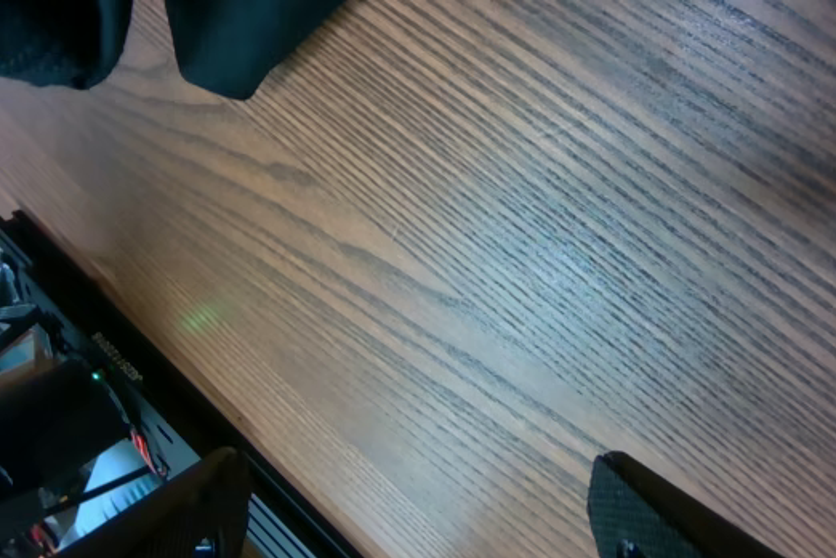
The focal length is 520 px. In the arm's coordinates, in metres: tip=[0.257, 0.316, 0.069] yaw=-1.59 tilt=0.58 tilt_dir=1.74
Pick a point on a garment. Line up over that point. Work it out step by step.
Garment: pixel (221, 53)
Going straight down, the gripper lands at: (565, 290)
Error right in the picture ≈ -0.129 m
Error up in the picture ≈ 0.057 m
Picture right, in the arm's axes = (cos(yaw), sin(yaw)) = (cos(-1.59), sin(-1.59)) = (-0.019, -1.000)
Picture up, in the arm's axes = (-sin(yaw), cos(yaw)) = (1.000, -0.019)
Move = error right × picture right + error up × picture up = -0.129 × (-0.019, -1.000) + 0.057 × (1.000, -0.019) = (0.059, 0.128) m
Target = tip + move = (0.257, 0.316) + (0.059, 0.128) = (0.316, 0.444) m
Distance to move = √(0.059² + 0.128²) = 0.141 m
Lined up already (within 0.02 m)? 0.141 ≥ 0.02, so no
